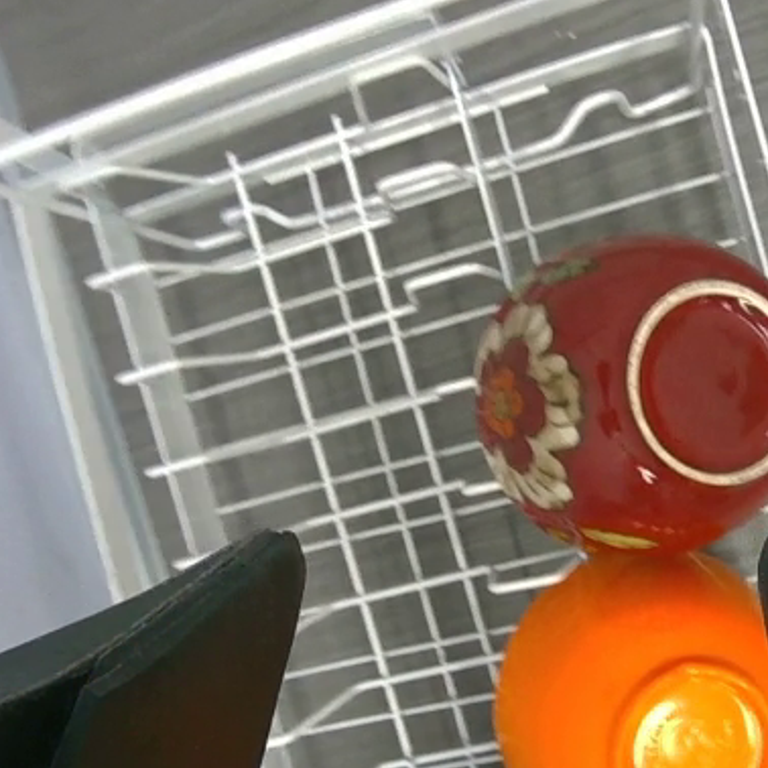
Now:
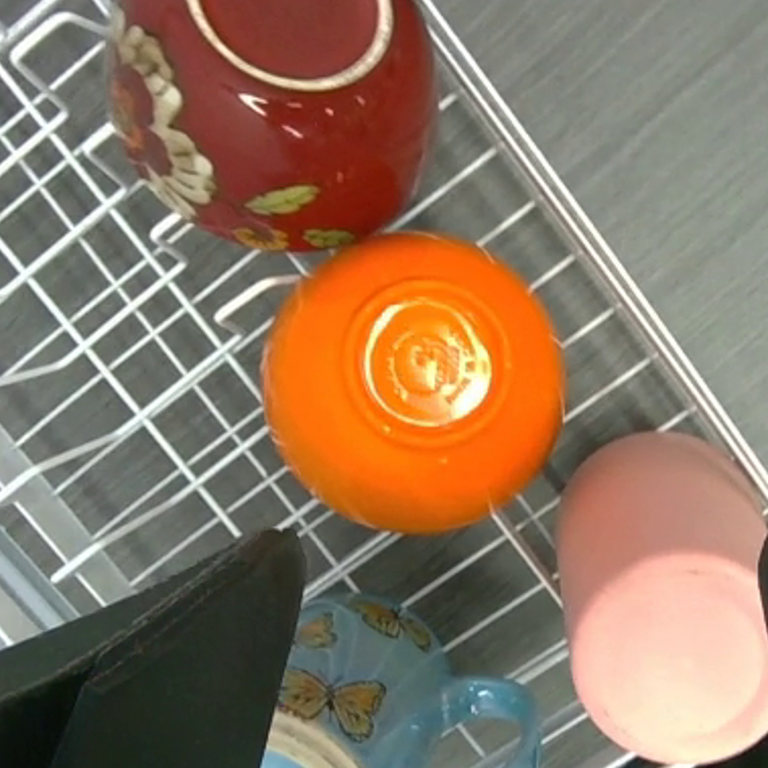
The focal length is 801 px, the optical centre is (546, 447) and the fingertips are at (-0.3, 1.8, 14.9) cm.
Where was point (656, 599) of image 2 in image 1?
out of view
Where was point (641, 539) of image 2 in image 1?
out of view
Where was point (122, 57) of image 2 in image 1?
[531, 368]
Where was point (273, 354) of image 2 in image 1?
[530, 652]
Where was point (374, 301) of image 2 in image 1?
[670, 673]
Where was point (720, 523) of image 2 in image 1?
out of view
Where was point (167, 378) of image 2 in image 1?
[398, 569]
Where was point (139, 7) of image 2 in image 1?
[571, 337]
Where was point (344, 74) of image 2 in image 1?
[739, 473]
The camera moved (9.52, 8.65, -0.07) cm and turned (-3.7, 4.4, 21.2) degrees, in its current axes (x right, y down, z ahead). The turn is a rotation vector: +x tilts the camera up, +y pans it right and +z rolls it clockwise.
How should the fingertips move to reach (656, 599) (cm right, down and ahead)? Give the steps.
In image 1: out of view, so can't triangulate
Estimated depth ≈ 20.6 cm
Right of the camera = (x - centre x) * depth / focal length = (656 - 546) * 20.6 / 801 = 2.8 cm
Down from the camera = (y - centre y) * depth / focal length = (599 - 447) * 20.6 / 801 = 3.9 cm
From the fingertips = (right, down, depth) - fingertips = (2.8, 3.9, 20.6) - (-0.3, 1.8, 14.9) = (3.1, 2.1, 5.7) cm
If I closed now, would that point be between the fingertips? no
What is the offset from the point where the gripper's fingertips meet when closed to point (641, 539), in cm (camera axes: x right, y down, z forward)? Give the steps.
In image 1: out of view, so can't triangulate
Estimated depth ≈ 21.9 cm
Right of the camera = (x - centre x) * depth / focal length = (641 - 546) * 21.9 / 801 = 2.6 cm
Down from the camera = (y - centre y) * depth / focal length = (539 - 447) * 21.9 / 801 = 2.5 cm
From the fingertips = (right, down, depth) - fingertips = (2.6, 2.5, 21.9) - (-0.3, 1.8, 14.9) = (2.9, 0.7, 7.0) cm
If I closed now, would that point be between the fingertips? no
